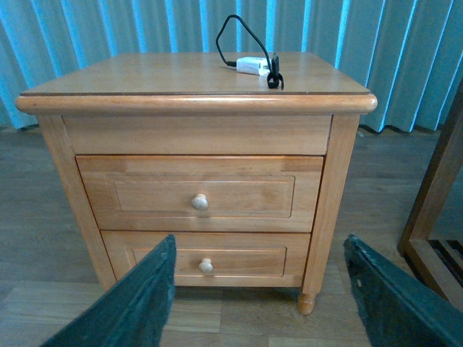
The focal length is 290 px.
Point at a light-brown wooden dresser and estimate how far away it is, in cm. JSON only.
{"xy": [196, 144], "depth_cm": 42.3}
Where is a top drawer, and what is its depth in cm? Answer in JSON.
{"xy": [199, 191], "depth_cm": 46.4}
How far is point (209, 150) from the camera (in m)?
0.427
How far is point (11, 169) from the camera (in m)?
1.263
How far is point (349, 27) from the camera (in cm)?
133.0
